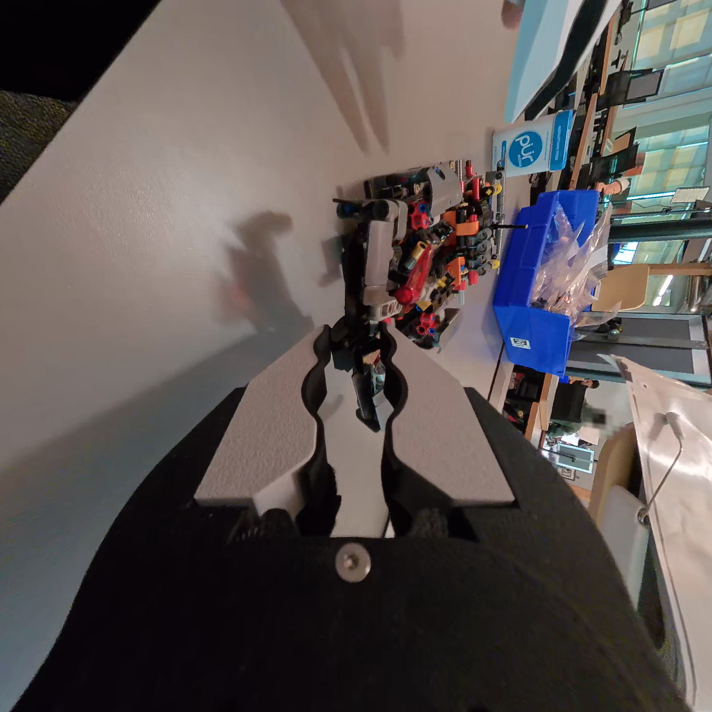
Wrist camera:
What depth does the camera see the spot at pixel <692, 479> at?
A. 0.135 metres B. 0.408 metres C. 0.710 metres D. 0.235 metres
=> D
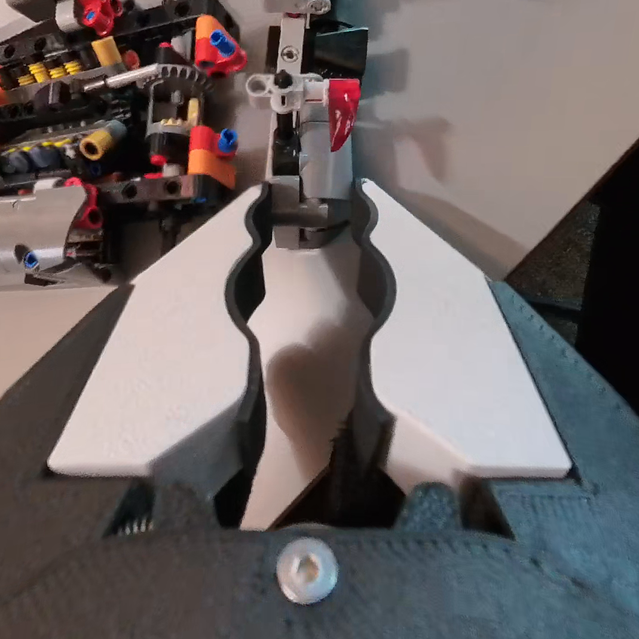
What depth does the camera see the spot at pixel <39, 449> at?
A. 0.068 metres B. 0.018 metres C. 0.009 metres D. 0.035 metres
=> A
